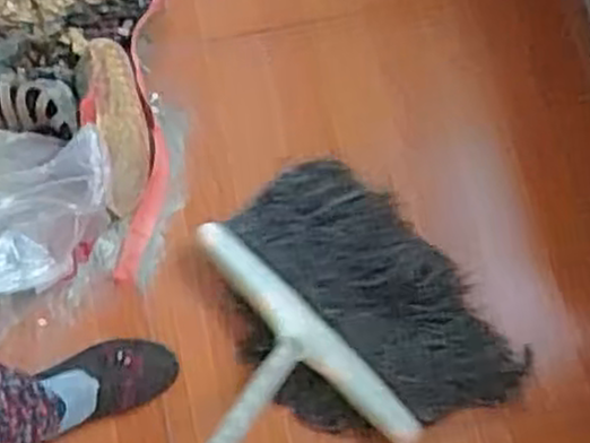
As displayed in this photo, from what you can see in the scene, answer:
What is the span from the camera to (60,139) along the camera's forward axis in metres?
1.153

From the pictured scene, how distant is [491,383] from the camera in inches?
43.12

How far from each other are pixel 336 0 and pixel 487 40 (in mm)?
291

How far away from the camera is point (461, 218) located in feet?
5.138

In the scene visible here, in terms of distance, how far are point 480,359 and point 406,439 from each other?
136 millimetres

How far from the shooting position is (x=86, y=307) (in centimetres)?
112.6

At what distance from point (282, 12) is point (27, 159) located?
2.298 feet

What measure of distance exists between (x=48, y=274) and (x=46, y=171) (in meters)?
0.135

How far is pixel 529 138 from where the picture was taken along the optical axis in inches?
59.43

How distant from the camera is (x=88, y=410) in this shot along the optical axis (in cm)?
103.0

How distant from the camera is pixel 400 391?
3.595ft

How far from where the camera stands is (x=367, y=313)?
3.651 feet

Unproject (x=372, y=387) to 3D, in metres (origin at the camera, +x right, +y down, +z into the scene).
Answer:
(0.095, 0.205, 1.085)

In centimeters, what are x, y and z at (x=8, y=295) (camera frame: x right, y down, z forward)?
(-36.1, 9.3, 107.3)

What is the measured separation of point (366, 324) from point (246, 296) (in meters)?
0.155

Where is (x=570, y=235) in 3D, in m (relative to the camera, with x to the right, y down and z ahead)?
(0.440, 0.024, 1.436)

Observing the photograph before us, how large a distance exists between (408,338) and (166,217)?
35.4cm

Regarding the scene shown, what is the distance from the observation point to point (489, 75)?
158.0cm
